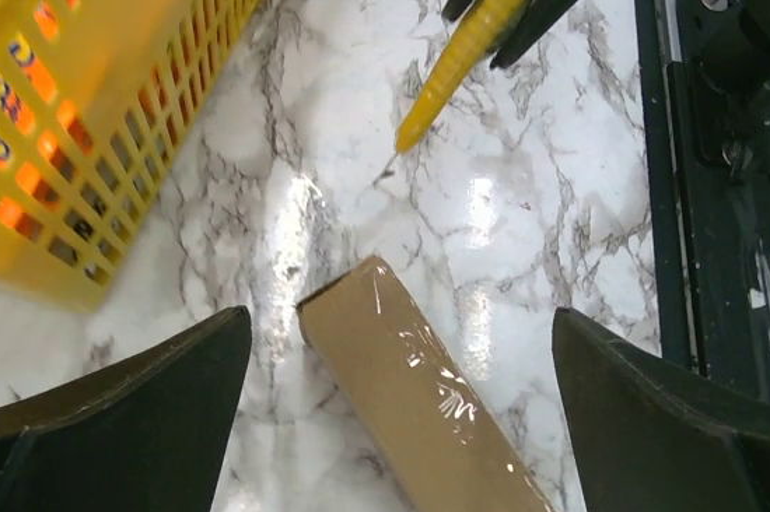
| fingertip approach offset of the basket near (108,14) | 0.137 meters |
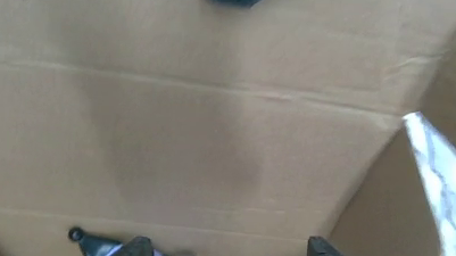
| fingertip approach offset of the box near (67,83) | 0.045 meters |
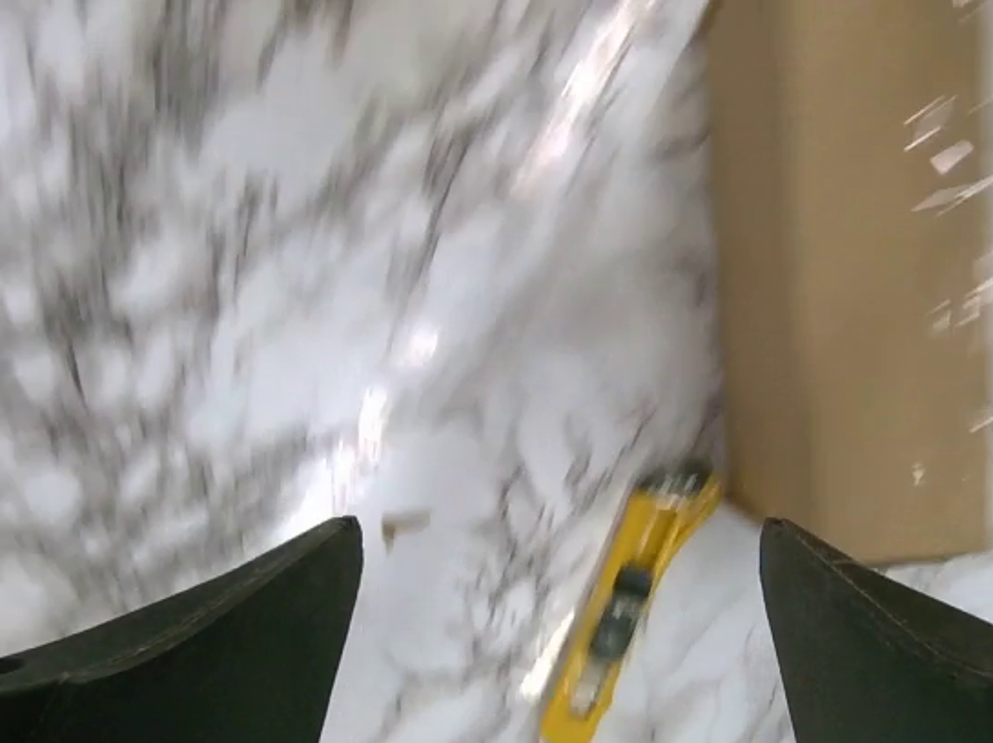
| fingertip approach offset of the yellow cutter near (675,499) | 0.081 meters |
